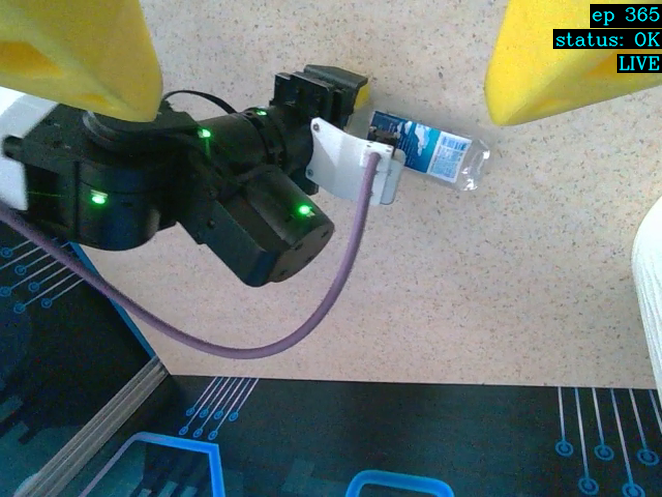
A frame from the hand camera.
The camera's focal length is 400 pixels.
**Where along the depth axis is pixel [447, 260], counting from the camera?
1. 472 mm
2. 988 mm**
1

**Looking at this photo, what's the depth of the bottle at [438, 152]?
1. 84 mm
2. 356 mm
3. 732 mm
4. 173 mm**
2

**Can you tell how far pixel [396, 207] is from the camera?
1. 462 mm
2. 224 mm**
1

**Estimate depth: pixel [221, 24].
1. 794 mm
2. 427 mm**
2

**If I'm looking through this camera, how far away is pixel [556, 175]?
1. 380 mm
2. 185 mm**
1

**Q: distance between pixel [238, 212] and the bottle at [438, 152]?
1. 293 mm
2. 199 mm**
2

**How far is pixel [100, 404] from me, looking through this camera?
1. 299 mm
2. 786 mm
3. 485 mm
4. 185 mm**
2

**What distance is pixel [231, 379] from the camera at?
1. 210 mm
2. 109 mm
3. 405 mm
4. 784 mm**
4

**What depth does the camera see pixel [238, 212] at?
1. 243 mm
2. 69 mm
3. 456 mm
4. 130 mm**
1

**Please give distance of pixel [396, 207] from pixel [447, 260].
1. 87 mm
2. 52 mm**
1

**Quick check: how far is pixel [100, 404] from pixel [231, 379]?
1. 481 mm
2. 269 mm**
2

